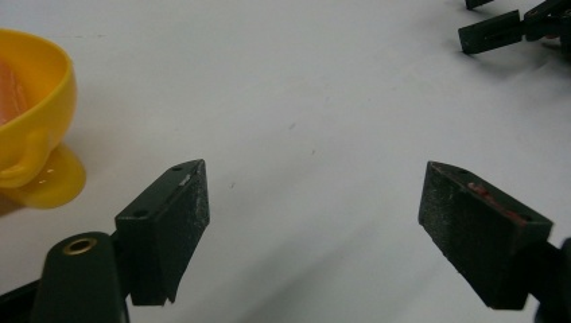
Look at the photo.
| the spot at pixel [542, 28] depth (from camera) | 8.3 in |
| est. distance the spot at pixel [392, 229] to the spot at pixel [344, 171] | 1.6 in |
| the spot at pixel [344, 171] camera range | 6.7 in |
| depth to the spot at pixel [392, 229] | 6.1 in |
